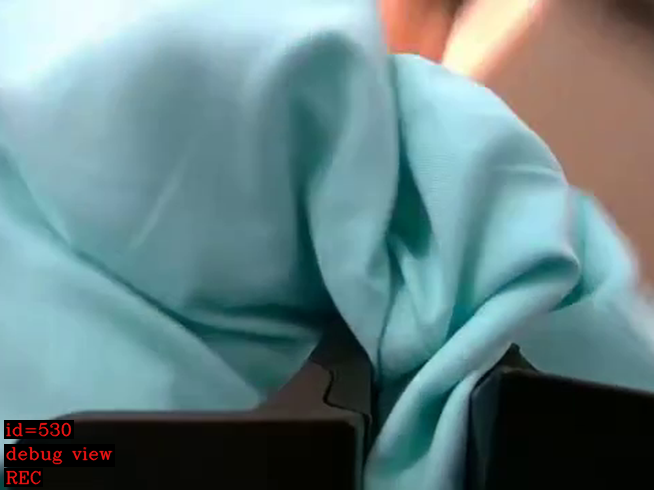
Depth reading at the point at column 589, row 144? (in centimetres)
The camera is 31.4 cm from the point at column 589, row 144.
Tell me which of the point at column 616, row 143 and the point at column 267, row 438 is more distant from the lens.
The point at column 616, row 143 sits farther back.
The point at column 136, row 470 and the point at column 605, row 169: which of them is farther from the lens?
The point at column 605, row 169 is further away.
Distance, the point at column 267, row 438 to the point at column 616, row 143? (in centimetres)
Just about 35.4 cm.
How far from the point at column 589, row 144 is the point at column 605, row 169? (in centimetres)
~2.8 cm
